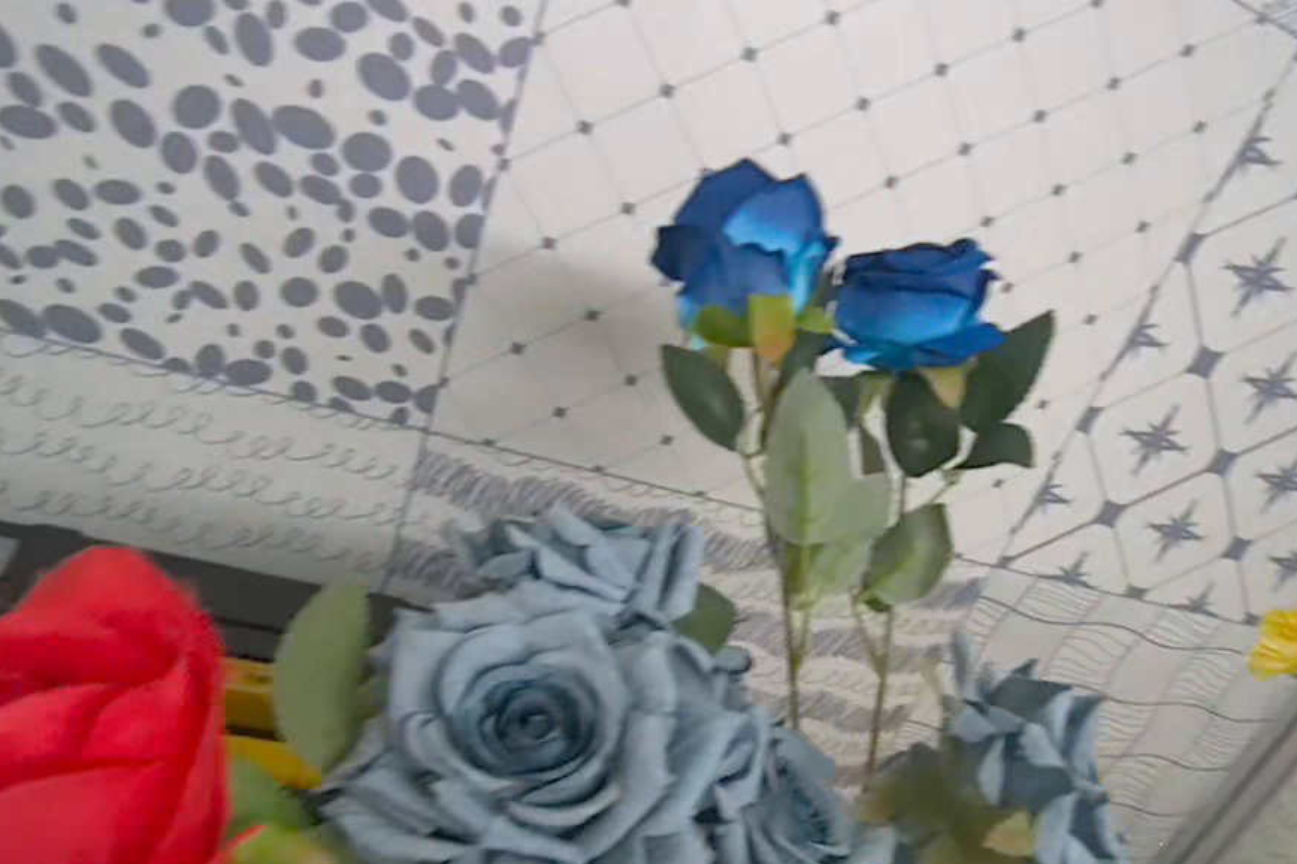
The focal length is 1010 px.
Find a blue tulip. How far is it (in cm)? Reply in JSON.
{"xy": [910, 295], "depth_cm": 36.5}
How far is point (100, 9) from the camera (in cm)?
42.2
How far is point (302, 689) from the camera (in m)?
0.224
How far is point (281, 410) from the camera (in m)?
0.533
